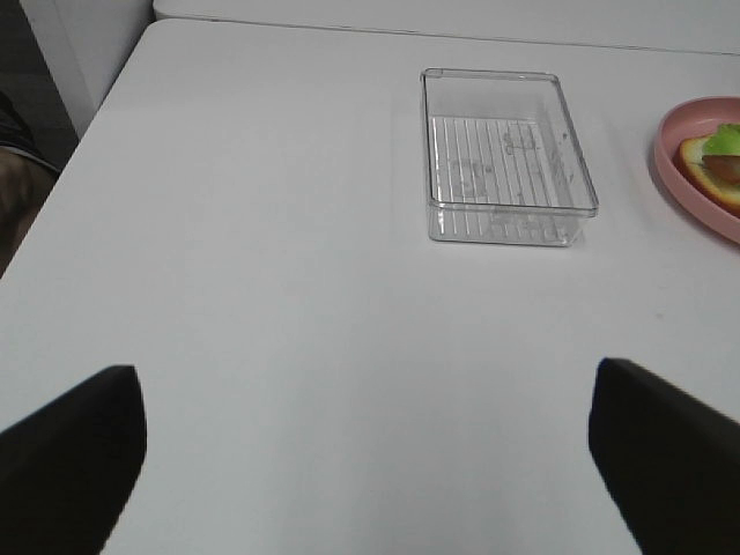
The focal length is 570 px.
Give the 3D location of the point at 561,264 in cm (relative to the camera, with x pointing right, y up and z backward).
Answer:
(15.9, -1.0, -47.1)

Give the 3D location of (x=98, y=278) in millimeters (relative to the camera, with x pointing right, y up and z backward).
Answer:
(-204, -20, -436)

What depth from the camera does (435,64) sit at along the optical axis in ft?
2.148

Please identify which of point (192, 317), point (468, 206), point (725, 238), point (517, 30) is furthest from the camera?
point (517, 30)

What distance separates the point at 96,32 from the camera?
567 millimetres

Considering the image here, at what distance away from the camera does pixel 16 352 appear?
392 mm

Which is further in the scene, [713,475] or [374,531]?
[374,531]

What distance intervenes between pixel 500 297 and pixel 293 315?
16.0 centimetres

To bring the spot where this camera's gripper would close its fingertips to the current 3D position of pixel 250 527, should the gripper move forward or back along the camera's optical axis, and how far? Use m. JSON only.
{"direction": "forward", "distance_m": 0.206}

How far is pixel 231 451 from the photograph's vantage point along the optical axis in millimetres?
355

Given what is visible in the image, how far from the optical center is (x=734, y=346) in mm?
426

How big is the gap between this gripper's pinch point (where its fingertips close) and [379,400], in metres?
0.270

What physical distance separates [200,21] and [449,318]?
49.2 cm

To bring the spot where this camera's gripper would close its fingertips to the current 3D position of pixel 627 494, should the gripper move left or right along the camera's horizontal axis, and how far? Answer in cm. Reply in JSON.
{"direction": "right", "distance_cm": 4.9}

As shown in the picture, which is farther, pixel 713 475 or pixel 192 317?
pixel 192 317

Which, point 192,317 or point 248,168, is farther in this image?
point 248,168

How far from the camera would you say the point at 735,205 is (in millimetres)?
493

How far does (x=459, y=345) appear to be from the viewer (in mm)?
414

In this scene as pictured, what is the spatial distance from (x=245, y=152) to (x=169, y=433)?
0.275 m

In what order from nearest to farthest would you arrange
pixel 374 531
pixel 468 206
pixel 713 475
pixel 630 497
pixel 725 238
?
pixel 713 475 < pixel 630 497 < pixel 374 531 < pixel 468 206 < pixel 725 238

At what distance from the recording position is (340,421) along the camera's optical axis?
1.217 ft

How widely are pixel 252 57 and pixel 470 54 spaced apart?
0.822 ft

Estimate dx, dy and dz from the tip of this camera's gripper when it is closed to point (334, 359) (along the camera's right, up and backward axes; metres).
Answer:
(-0.023, -0.043, -0.280)

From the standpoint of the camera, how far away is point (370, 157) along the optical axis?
0.544 metres

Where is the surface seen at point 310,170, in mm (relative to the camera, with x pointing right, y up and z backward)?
(-53, 76, -529)

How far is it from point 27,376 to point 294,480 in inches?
7.57

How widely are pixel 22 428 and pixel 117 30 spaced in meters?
0.619
